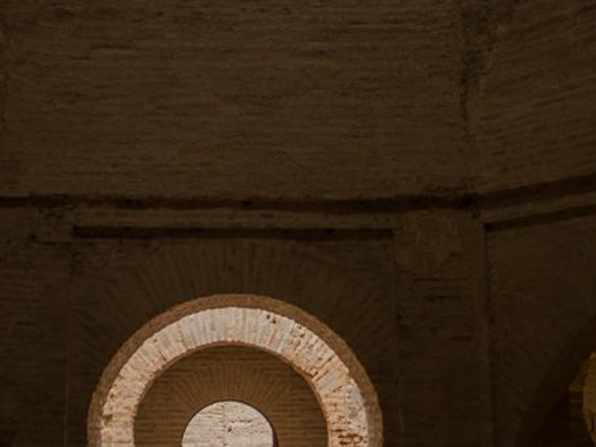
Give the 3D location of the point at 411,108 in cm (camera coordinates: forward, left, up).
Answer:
(866, -93, 95)

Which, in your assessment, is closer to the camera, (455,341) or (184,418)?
(455,341)

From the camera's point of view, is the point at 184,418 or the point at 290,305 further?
the point at 184,418

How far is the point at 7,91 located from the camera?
8.36 m

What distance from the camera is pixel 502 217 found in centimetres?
836

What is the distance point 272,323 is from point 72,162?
4747 mm

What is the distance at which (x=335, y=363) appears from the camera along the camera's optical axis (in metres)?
12.1

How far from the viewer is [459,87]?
28.3 ft

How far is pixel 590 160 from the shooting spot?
7943 millimetres

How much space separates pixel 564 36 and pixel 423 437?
3.28 metres

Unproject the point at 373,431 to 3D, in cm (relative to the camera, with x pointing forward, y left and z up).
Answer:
(846, -59, -166)

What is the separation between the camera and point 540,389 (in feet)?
26.6

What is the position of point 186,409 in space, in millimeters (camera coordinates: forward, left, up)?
(15010, 1594, -2648)

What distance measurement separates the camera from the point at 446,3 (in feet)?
28.5

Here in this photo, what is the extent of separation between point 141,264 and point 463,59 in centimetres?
310

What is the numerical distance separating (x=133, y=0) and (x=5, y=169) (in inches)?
68.5

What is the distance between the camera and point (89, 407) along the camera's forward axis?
8.08 meters

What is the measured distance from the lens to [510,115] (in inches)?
331

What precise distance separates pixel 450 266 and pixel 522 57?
1.75 meters

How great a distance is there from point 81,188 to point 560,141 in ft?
12.3
